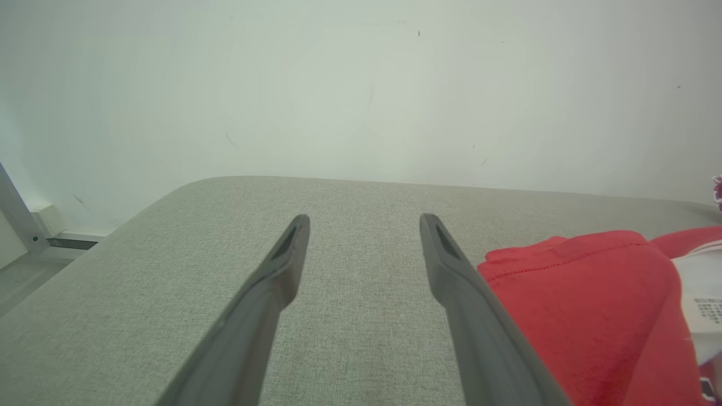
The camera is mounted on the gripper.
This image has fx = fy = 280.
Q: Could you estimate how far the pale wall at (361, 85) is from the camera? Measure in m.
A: 0.563 m
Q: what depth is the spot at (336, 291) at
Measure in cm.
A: 25.2 cm
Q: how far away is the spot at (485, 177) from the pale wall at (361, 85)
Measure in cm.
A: 35.5 cm
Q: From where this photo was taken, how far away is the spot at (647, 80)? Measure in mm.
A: 534 mm
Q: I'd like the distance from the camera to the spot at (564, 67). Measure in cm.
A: 53.2 cm
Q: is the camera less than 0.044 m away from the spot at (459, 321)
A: no
